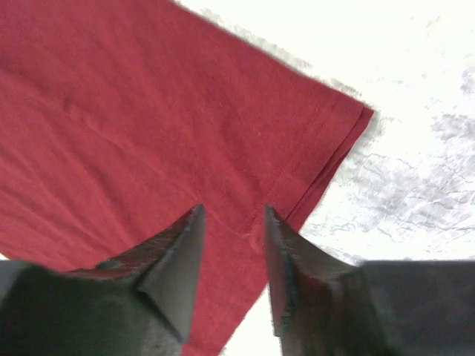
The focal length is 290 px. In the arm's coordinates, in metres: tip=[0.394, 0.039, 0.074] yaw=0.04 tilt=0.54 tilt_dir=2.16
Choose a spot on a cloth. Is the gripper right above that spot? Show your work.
Cloth: pixel (142, 114)
Spot straight below the gripper: (264, 167)
Offset right in the picture ≈ -0.094 m
Offset up in the picture ≈ 0.033 m
Picture right, in the arm's axes = (cos(yaw), sin(yaw)) = (cos(0.04), sin(0.04)) = (0.999, 0.040)
Picture up, in the arm's axes = (-sin(yaw), cos(yaw)) = (-0.040, 0.999)
Move = offset right * picture right + offset up * picture up = -0.094 * (0.999, 0.040) + 0.033 * (-0.040, 0.999) = (-0.095, 0.029) m
Goal = tip + move = (0.394, 0.039) + (-0.095, 0.029) = (0.299, 0.068) m
Distance to move = sqrt((-0.095)^2 + 0.029^2) = 0.099 m
Lined up (within 0.02 m)? 0.099 >= 0.02, so no
